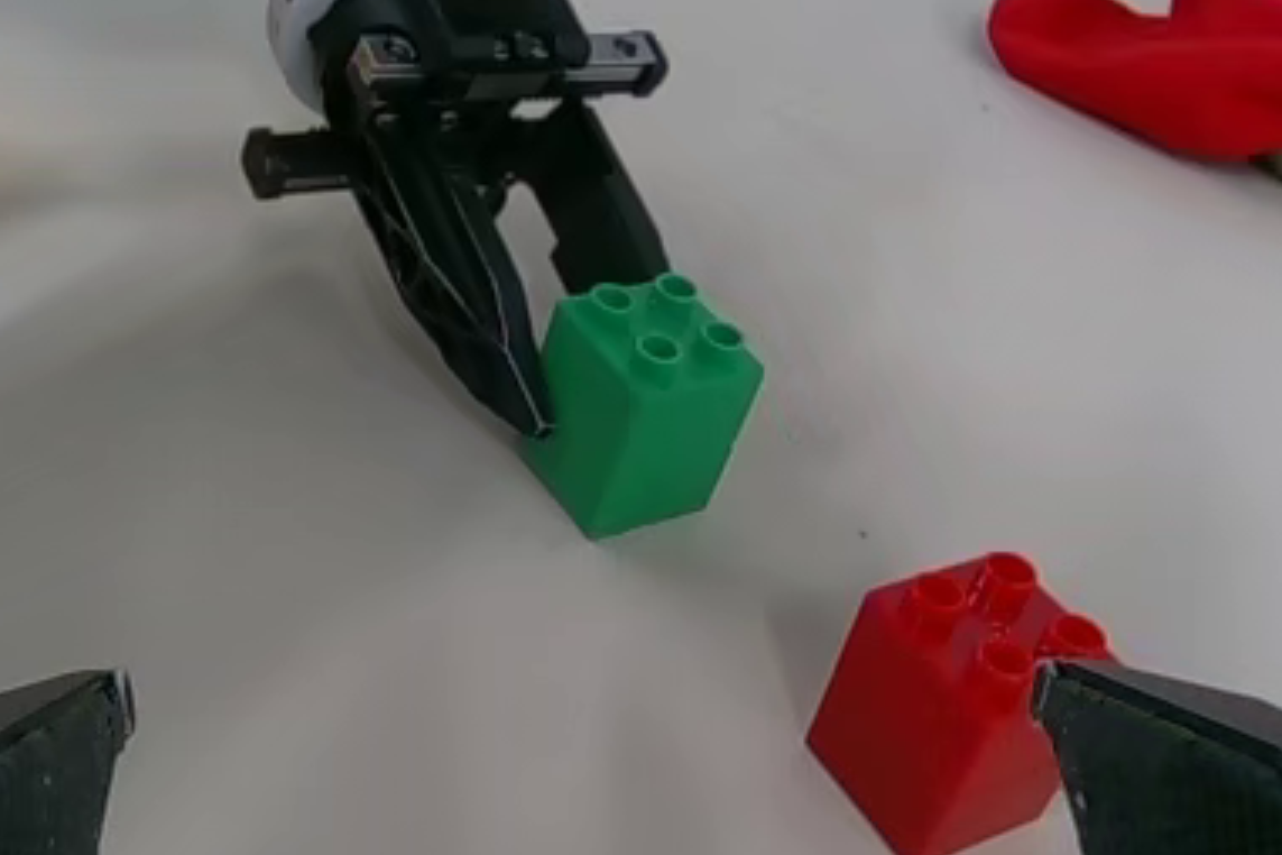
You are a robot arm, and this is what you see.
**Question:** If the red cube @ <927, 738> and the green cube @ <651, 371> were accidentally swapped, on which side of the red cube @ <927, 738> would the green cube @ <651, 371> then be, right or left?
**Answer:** right

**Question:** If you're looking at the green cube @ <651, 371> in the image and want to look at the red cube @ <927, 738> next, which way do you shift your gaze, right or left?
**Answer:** right

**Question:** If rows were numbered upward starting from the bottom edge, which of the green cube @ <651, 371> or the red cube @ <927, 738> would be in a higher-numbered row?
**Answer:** the green cube

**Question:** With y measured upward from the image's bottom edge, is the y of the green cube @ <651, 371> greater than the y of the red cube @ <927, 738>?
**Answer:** yes

